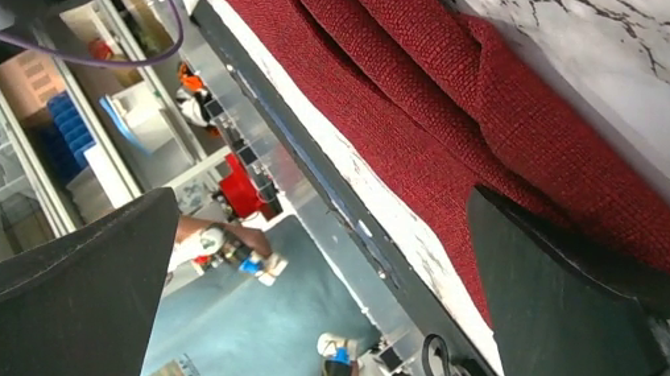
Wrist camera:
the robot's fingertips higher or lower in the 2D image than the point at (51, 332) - higher
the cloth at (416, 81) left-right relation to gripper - right
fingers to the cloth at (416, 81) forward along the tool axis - 12 mm
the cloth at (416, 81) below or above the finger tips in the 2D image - above
